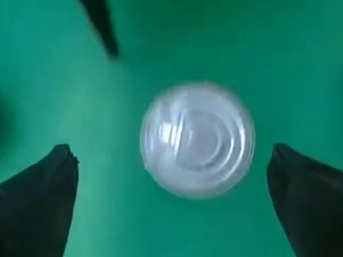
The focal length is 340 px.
What's the straight-line gap from fingertip to the silver-lidded tin at column 199, row 140?
Answer:
about 0.153 meters
